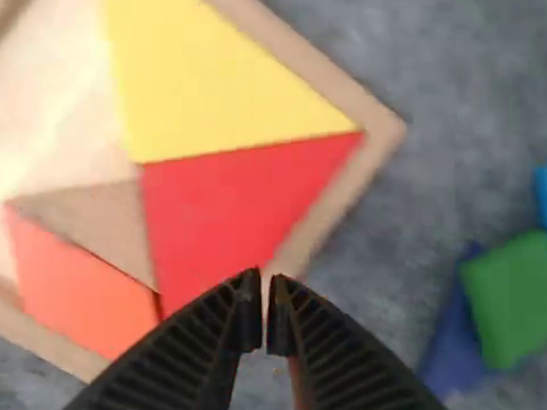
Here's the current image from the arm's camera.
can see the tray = yes
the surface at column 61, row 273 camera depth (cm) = 15.4
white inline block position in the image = not in this picture
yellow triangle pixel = column 195, row 81
